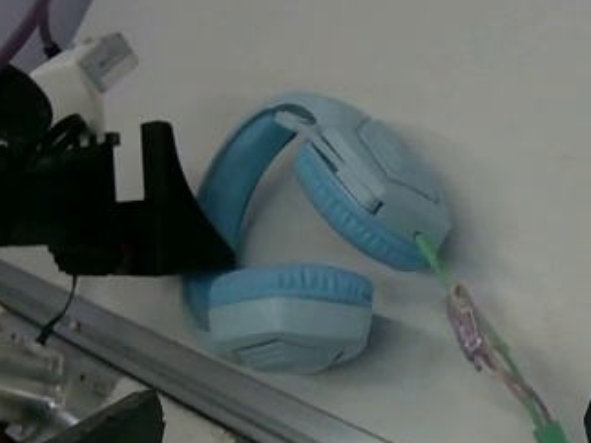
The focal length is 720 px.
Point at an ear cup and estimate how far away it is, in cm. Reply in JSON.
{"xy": [385, 247], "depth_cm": 40.3}
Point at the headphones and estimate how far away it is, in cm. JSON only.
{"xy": [292, 316], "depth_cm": 38.3}
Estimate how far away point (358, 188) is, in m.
0.397
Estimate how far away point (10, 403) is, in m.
0.567
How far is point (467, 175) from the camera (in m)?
0.467
